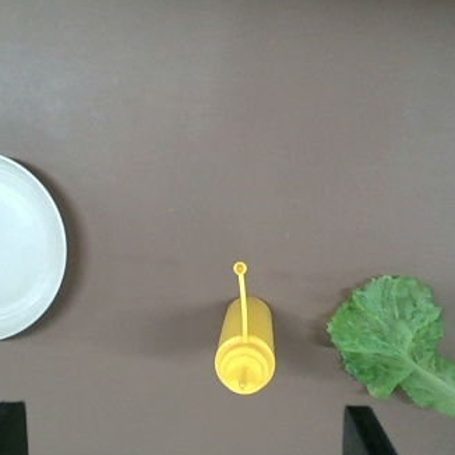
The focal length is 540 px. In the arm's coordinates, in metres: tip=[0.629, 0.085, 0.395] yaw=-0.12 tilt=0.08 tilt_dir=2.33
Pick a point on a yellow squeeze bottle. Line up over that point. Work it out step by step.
Yellow squeeze bottle: pixel (244, 355)
Spot straight below the gripper: (236, 255)
Offset right in the picture ≈ 0.010 m
Offset up in the picture ≈ -0.059 m
Picture right, in the arm's axes = (cos(yaw), sin(yaw)) = (cos(-0.12), sin(-0.12)) = (0.993, -0.120)
Picture up, in the arm's axes = (-sin(yaw), cos(yaw)) = (0.120, 0.993)
Move = offset right × picture right + offset up × picture up = 0.010 × (0.993, -0.120) + (-0.059) × (0.120, 0.993) = (0.003, -0.060) m
Goal = tip + move = (0.629, 0.085) + (0.003, -0.060) = (0.632, 0.025) m
Distance to move = √(0.003² + (-0.060)²) = 0.060 m
Lined up to begin with (within 0.02 m)? 0.060 ≥ 0.02, so no
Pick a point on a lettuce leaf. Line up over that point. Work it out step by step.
Lettuce leaf: pixel (384, 331)
Spot straight below the gripper: (236, 255)
Offset right in the picture ≈ 0.147 m
Offset up in the picture ≈ -0.076 m
Picture right, in the arm's axes = (cos(yaw), sin(yaw)) = (cos(-0.12), sin(-0.12)) = (0.993, -0.120)
Picture up, in the arm's axes = (-sin(yaw), cos(yaw)) = (0.120, 0.993)
Move = offset right × picture right + offset up × picture up = 0.147 × (0.993, -0.120) + (-0.076) × (0.120, 0.993) = (0.137, -0.093) m
Goal = tip + move = (0.629, 0.085) + (0.137, -0.093) = (0.766, -0.008) m
Distance to move = √(0.137² + (-0.093)²) = 0.166 m
Lined up to begin with (within 0.02 m)? 0.166 ≥ 0.02, so no
